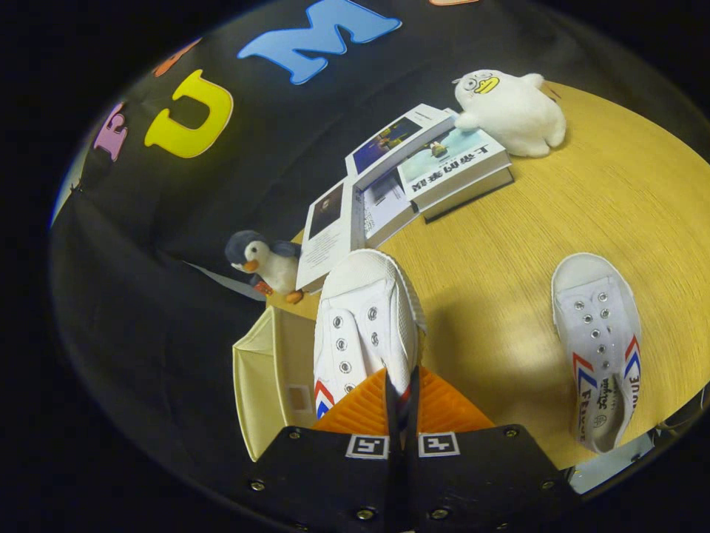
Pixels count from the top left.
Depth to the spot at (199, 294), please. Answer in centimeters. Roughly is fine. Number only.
94
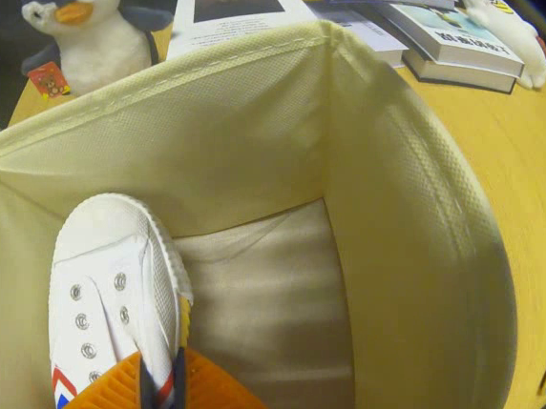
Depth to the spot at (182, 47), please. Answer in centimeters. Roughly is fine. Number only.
27
